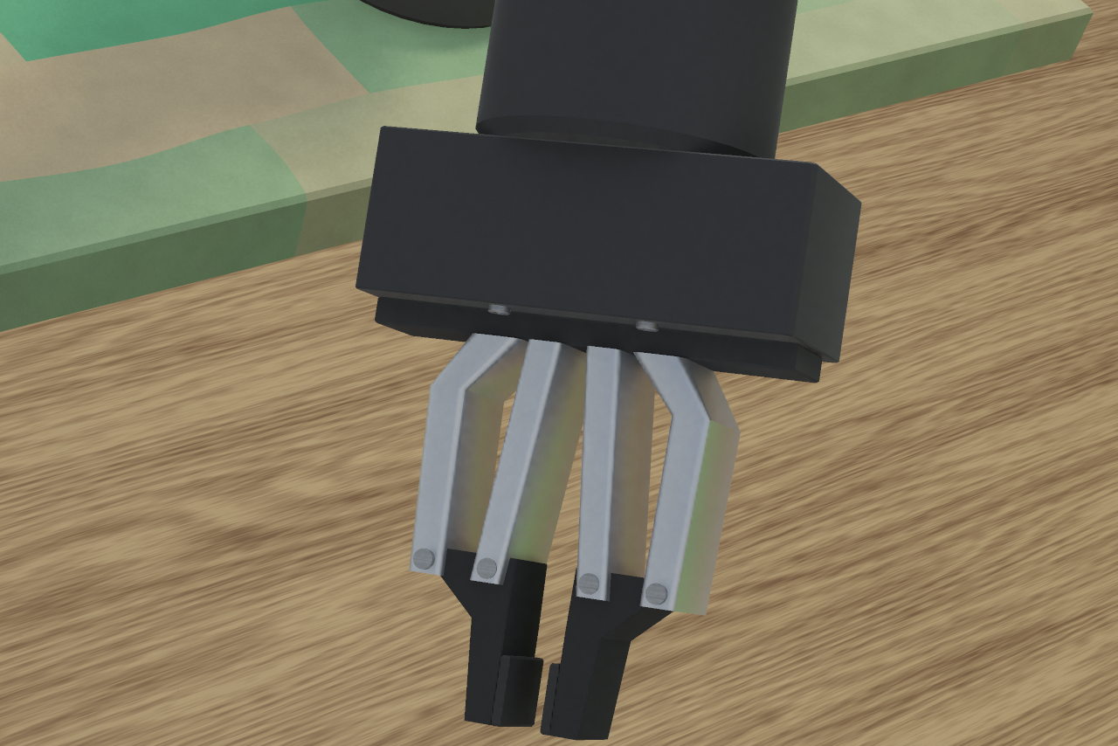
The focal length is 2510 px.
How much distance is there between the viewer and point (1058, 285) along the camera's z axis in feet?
8.39

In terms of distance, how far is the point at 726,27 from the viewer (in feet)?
1.73

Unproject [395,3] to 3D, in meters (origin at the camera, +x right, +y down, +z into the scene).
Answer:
(-0.063, -0.143, 0.966)

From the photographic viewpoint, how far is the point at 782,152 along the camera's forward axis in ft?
8.53

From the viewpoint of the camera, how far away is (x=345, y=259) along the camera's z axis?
2.28 meters

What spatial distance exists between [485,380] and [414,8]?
442 mm

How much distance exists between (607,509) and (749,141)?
0.08 meters

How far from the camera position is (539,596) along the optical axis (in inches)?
21.87

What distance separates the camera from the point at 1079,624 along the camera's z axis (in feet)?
7.16

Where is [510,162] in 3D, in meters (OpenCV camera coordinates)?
(-0.010, -0.045, 0.540)

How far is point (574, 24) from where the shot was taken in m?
0.53

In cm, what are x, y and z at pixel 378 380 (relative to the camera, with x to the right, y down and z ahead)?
(-15.6, 0.6, 216.9)

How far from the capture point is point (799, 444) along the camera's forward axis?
2.26m

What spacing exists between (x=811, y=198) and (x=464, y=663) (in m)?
1.46

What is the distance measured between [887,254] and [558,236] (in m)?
2.01

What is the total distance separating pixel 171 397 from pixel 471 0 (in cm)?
116.5

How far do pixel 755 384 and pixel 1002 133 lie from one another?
60.2cm

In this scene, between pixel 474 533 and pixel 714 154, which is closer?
pixel 714 154

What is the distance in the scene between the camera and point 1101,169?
9.013 feet
